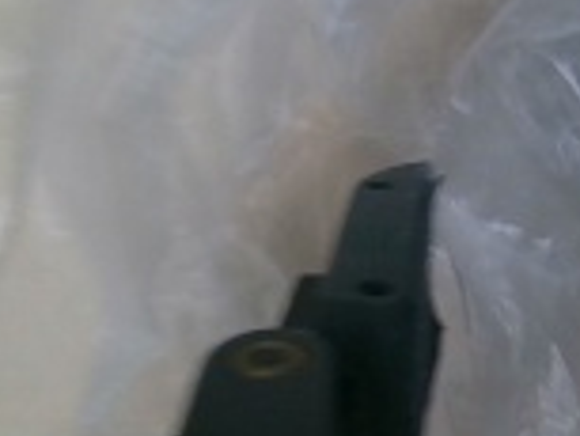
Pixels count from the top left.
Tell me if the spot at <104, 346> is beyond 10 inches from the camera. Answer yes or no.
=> No.
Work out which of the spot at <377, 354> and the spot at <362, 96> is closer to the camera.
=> The spot at <377, 354>, I think.
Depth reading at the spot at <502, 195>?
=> 4.8 inches or so.
